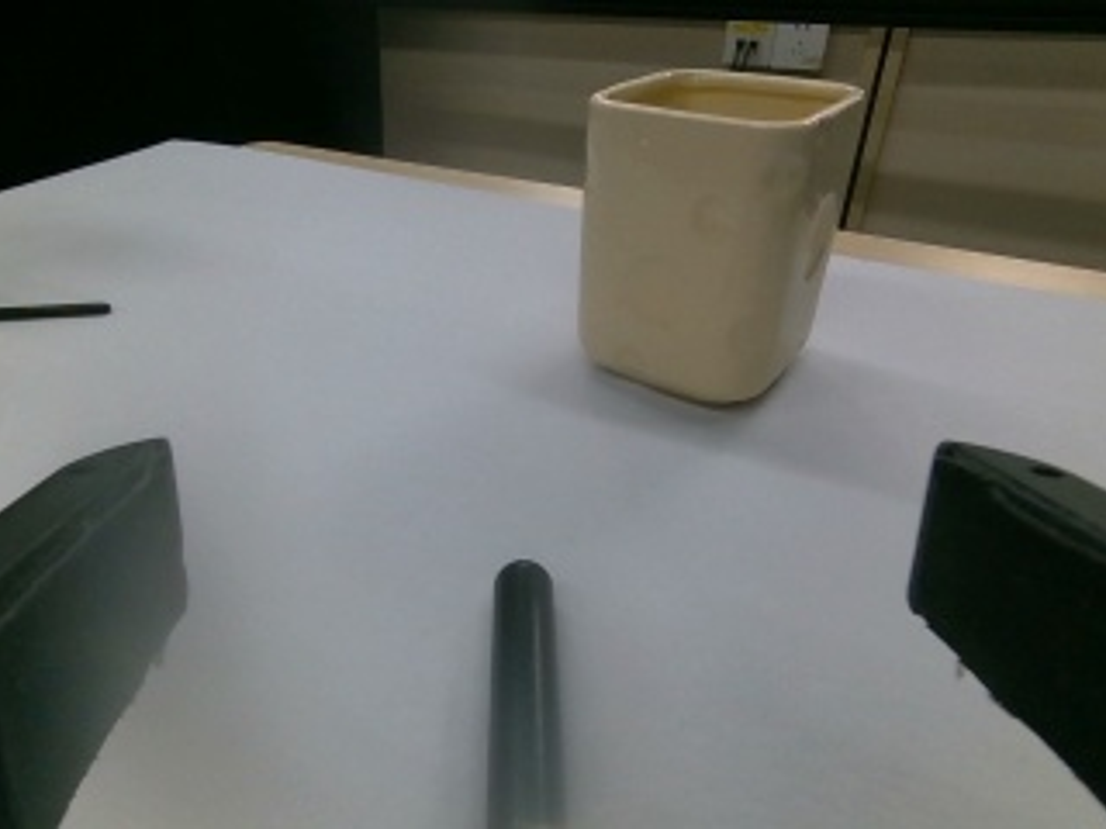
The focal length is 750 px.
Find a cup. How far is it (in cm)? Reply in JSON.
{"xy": [717, 146], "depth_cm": 23.9}
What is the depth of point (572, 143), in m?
1.59
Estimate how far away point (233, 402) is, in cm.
30.9
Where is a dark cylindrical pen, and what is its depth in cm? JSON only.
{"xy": [523, 758], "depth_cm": 16.1}
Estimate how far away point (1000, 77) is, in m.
1.18
